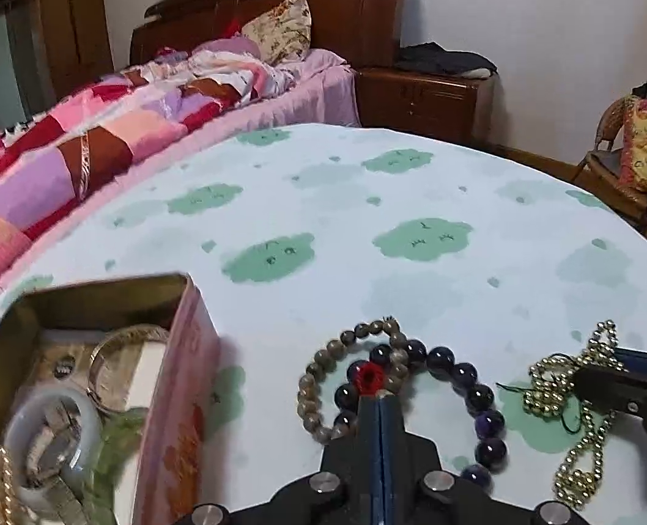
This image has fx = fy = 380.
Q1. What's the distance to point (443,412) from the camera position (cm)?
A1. ~15.6 centimeters

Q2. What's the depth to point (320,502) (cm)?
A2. ~6.7 centimeters

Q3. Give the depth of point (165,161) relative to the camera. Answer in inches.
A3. ~35.8 inches

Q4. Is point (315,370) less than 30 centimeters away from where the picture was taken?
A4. Yep

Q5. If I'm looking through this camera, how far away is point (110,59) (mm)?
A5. ~2712 millimeters

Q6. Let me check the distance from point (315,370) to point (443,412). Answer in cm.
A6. ~6.4 centimeters

